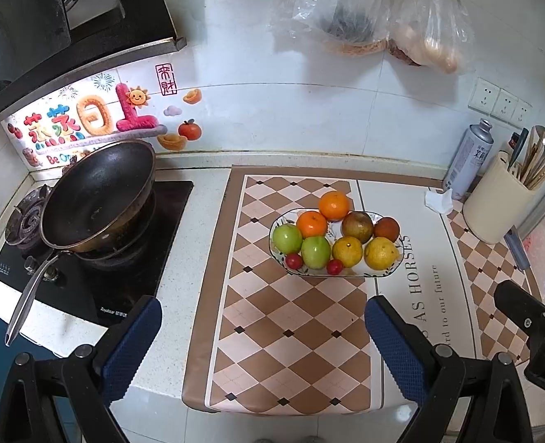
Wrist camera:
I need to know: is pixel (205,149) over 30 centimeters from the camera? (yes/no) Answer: yes
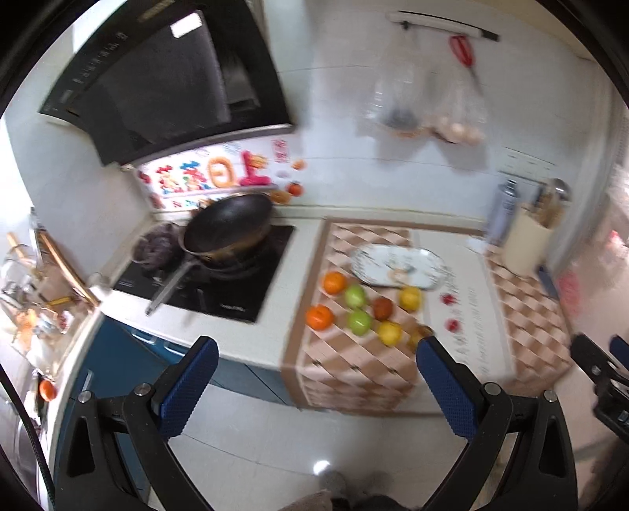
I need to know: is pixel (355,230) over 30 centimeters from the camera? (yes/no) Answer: yes
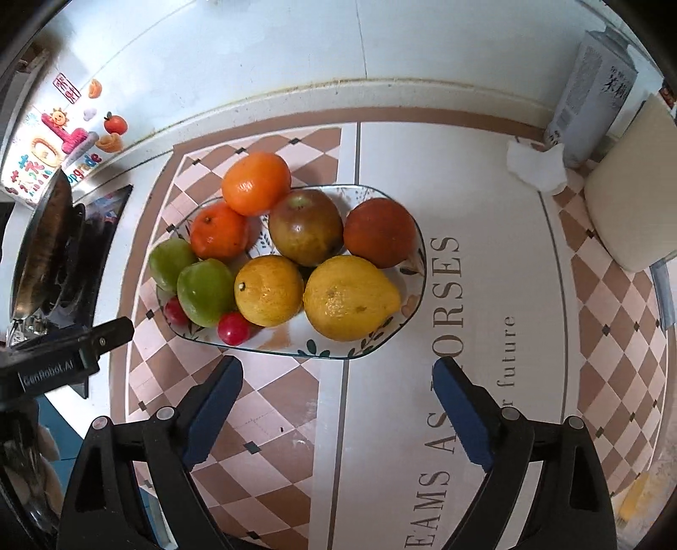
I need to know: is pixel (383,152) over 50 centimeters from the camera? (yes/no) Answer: no
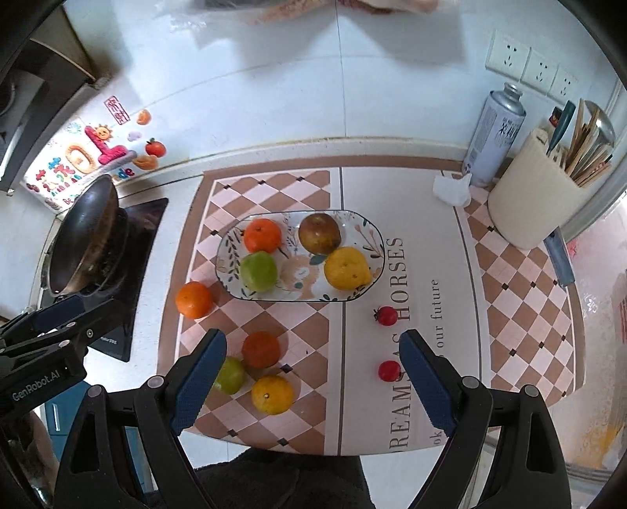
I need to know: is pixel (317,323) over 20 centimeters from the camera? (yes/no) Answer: yes
